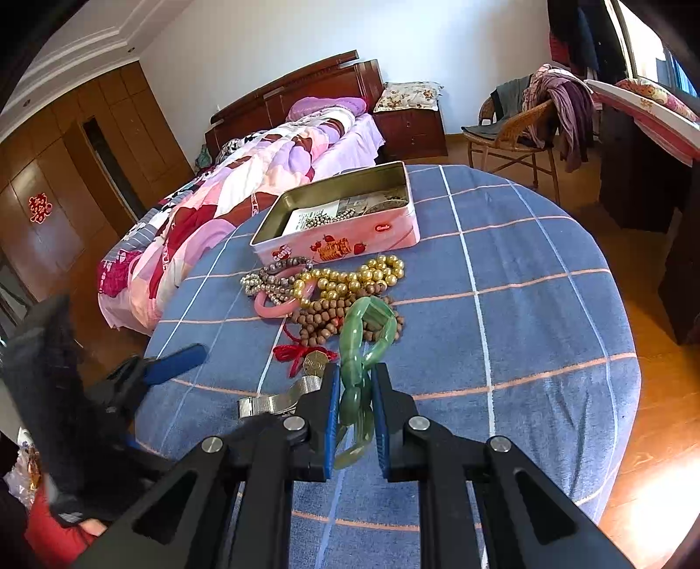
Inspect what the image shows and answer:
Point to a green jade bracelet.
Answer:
(367,332)

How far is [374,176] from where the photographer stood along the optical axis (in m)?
0.368

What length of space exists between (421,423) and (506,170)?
190.0 cm

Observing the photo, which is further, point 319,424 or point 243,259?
point 243,259

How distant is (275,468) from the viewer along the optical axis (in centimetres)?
5.8

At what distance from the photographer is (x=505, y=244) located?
0.763ft

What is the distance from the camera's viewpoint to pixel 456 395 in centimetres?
15.9

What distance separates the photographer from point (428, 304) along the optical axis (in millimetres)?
221

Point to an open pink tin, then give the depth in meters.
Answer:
(332, 249), 0.295 meters

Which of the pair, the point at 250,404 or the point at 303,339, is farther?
the point at 303,339

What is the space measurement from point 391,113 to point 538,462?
220.1 cm

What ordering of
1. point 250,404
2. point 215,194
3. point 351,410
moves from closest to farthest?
point 351,410 → point 250,404 → point 215,194

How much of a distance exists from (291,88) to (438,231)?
8.148ft

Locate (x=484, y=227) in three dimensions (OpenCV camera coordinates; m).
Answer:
(0.142, -0.079, 0.259)

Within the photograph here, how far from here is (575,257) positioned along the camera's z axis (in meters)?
0.185

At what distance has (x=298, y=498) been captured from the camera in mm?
138

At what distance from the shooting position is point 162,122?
2.277 meters

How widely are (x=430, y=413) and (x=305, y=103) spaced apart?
7.785ft

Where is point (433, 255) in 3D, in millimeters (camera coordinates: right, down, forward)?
(81, -46, 259)
